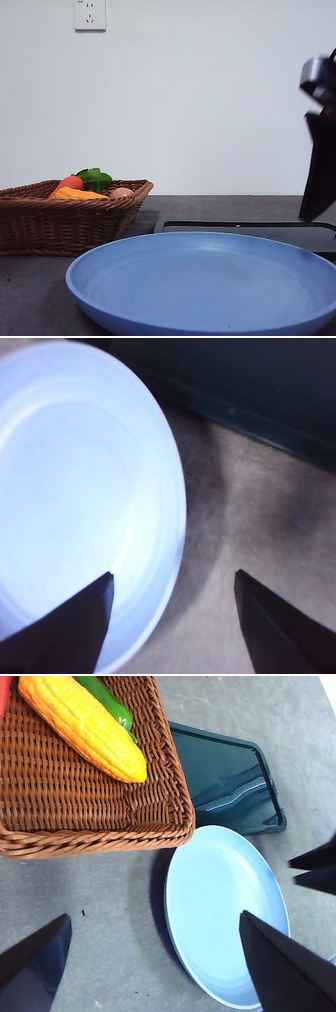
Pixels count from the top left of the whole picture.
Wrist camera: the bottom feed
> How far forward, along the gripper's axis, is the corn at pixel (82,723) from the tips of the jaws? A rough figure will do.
I'd say 19 centimeters.
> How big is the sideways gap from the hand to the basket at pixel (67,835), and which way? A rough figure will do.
Around 6 centimeters left.
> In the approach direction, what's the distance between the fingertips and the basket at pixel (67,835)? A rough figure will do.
Close to 10 centimeters.
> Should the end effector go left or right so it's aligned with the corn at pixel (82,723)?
Looks like left.
